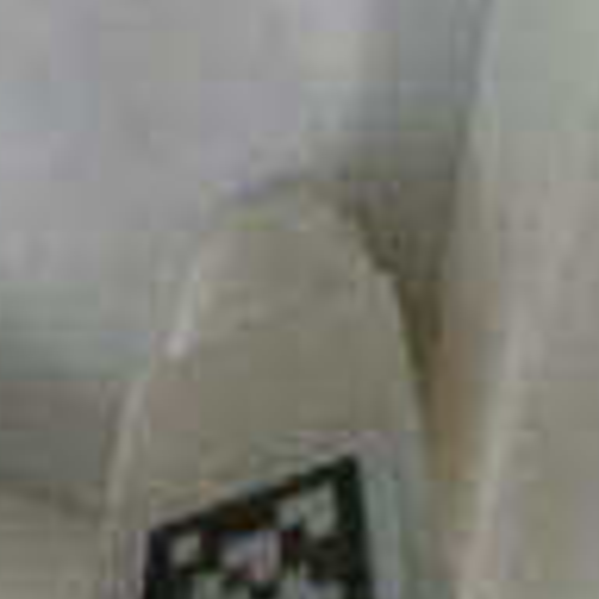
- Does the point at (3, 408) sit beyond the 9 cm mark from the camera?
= yes
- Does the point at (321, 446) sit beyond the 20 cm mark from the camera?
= no
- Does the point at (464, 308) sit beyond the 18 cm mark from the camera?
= no
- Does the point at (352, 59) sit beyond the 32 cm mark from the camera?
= no
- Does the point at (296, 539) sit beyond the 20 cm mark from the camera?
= no
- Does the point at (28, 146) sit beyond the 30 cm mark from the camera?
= no
